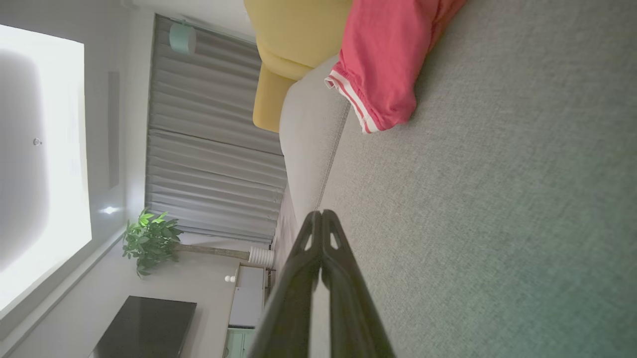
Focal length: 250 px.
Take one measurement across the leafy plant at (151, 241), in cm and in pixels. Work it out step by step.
Real span ≈ 69.4 cm
Opposite edges: (139, 216), (161, 262)
Span in the image = √((161 − 139)² + (262 − 216)²) = 51 px
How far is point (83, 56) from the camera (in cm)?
227.2
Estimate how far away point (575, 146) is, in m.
0.098
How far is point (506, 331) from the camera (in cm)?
11.1
